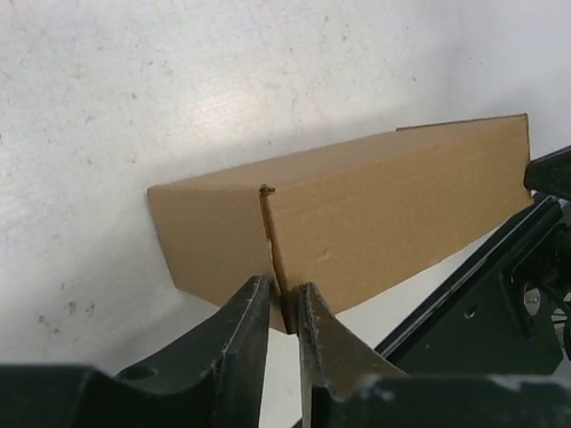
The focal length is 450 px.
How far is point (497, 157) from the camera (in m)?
0.22
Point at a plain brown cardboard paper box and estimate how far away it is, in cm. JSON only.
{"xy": [351, 216], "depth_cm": 15.9}
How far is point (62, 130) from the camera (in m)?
0.20
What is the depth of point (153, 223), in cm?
21.5
